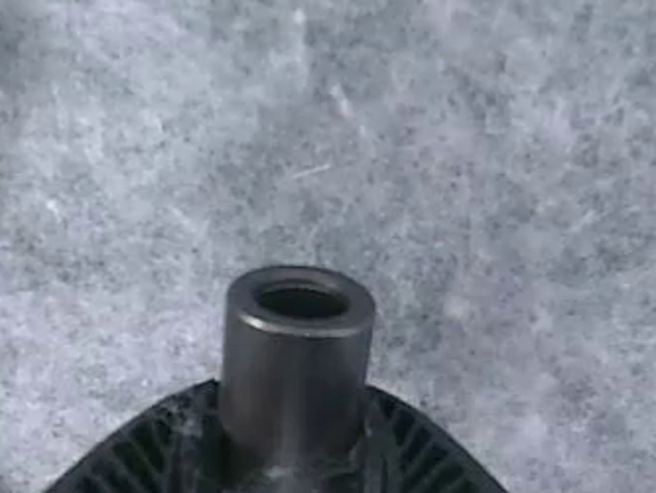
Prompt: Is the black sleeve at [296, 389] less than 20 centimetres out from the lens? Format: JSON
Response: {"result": true}

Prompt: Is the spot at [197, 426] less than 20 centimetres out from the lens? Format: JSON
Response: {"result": true}

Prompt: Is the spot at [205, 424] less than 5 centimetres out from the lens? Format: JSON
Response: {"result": false}

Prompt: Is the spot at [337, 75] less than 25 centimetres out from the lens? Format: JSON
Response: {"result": true}

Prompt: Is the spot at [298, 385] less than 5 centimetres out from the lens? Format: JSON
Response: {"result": false}

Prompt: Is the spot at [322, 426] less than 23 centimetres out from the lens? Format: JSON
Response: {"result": true}

